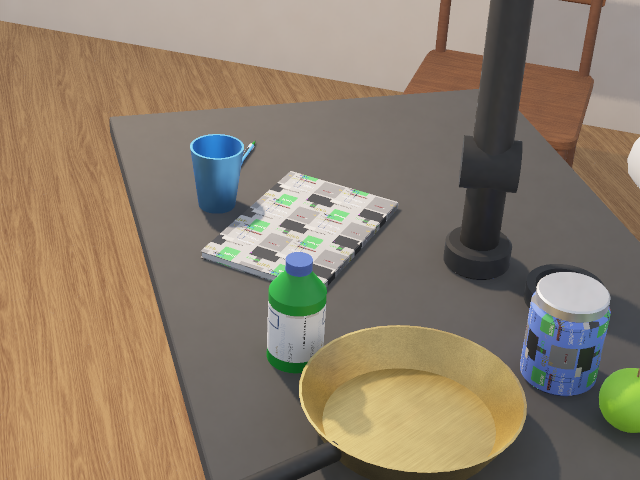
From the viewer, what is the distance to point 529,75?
305.9 cm

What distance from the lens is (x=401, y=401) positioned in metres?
1.31

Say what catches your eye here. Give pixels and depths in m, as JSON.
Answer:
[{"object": "jar", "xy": [565, 333], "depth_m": 1.282}, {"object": "bottle", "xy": [295, 314], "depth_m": 1.301}]

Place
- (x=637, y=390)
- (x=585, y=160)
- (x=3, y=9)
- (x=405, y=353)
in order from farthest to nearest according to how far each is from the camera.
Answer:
(x=3, y=9) > (x=585, y=160) > (x=405, y=353) > (x=637, y=390)

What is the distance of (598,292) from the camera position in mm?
1303

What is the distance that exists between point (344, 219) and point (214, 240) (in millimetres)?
183

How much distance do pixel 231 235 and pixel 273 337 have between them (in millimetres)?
267

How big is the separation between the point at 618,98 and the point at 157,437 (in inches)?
79.51

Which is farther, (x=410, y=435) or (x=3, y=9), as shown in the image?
(x=3, y=9)

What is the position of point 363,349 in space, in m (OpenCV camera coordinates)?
(0.049, 0.123, 1.343)

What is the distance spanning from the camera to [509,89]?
4.629 feet

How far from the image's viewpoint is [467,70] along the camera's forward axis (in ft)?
10.06

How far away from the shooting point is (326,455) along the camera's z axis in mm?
1169

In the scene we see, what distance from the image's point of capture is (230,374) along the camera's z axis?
1.34m

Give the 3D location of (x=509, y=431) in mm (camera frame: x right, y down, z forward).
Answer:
(197, 199, 1238)

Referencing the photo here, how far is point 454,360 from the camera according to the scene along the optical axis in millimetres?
1342

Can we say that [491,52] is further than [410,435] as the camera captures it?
Yes

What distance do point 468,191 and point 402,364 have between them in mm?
260
